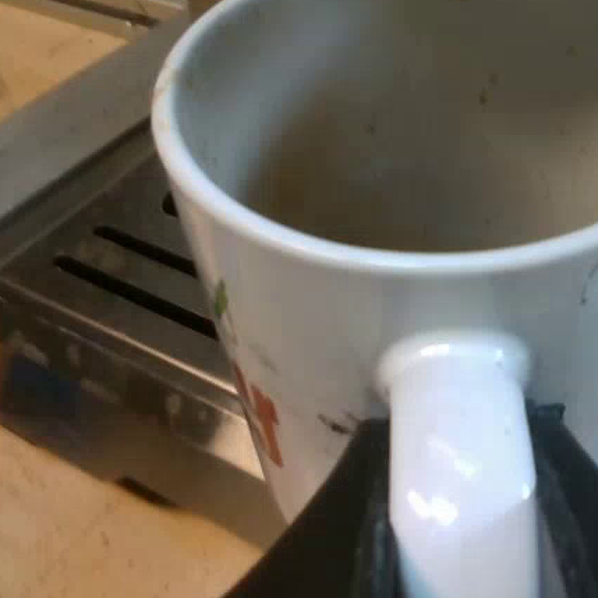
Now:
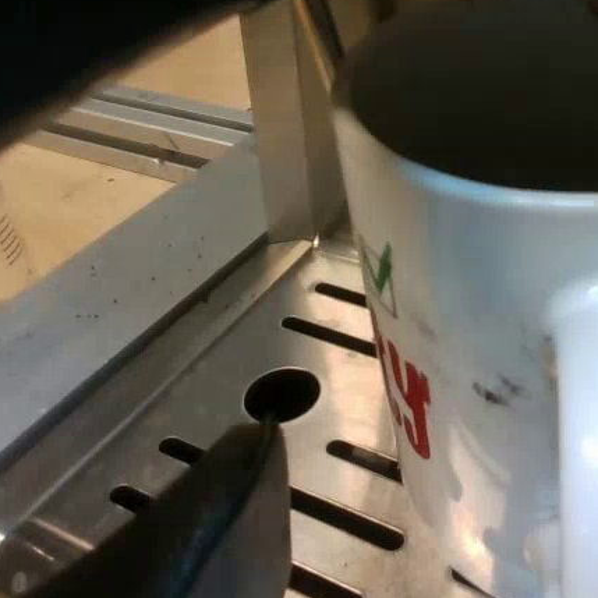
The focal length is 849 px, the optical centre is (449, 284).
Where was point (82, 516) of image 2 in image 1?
[30, 275]
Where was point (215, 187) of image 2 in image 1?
[164, 42]
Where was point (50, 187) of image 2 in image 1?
[37, 45]
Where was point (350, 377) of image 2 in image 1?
hidden
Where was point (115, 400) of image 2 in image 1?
[63, 201]
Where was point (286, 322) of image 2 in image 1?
hidden
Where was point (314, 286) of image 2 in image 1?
hidden
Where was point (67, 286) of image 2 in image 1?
[34, 117]
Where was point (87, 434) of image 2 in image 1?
[39, 223]
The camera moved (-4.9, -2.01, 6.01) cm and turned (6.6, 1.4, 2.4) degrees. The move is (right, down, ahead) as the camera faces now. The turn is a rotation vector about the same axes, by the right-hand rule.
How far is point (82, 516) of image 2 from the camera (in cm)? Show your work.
In image 1: (30, 275)
Lens distortion: small
With the camera's turn undone = (30, 275) rotated by (-6.6, -1.4, -2.4) degrees = (3, 392)
Disparity in y = 392 - 516 = -124 px
Pixels from centre = 392 - 284 = 108 px
Depth = (focal length * move down - pixels from centre * move ahead) / disparity = (849 * (-2.01) - 108 * 6.01) / (-124) = (-1706.49 - 649.08) / (-124) = -2355.57 / (-124) = 19.0 cm
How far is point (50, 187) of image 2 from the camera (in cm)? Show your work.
In image 1: (37, 45)
Lens distortion: small
With the camera's turn undone = (37, 45) rotated by (-6.6, -1.4, -2.4) degrees = (14, 163)
Disparity in x = 14 - 50 = -36 px
Pixels from centre = 14 - 449 = -435 px
Depth = (focal length * move right - pixels from centre * move ahead) / disparity = (849 * (-4.9) - (-435) * 6.01) / (-36) = (-4160.1 - (-2614.35)) / (-36) = -1545.75 / (-36) = 42.9 cm
